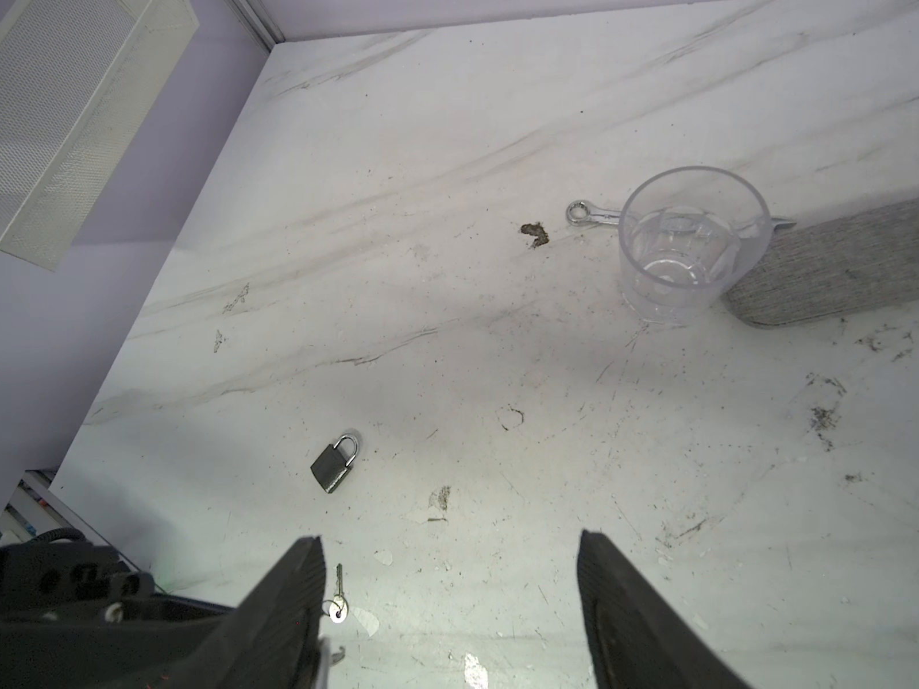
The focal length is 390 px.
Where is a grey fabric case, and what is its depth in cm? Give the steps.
Pixel: (891, 268)
Opposite edges: (855, 214), (877, 307)
Apparent size = sqrt((877 - 855)^2 + (307 - 214)^2) = 96 px
Actual size ≈ 6.0 cm
Distance from the camera = focal length * actual size / apparent size = 390 * 6.0 / 96 = 24.4 cm
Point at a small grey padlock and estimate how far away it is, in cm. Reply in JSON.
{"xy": [332, 465], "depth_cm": 36.4}
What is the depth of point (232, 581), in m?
0.371
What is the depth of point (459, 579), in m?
0.307
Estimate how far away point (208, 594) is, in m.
0.376
